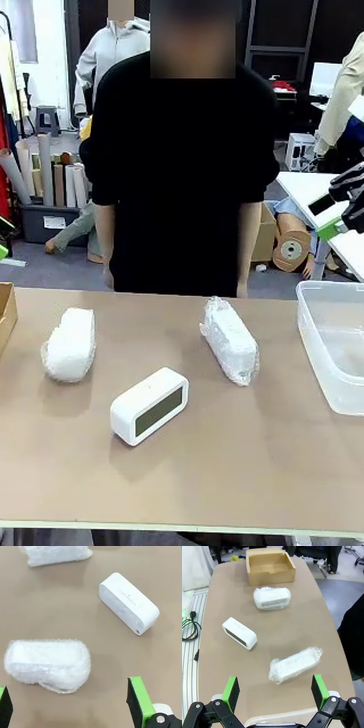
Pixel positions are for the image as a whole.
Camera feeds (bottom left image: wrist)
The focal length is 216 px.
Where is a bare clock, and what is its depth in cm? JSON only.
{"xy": [128, 603], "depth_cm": 41.6}
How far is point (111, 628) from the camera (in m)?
0.47
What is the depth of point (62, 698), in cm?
41.7
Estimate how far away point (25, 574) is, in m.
0.55
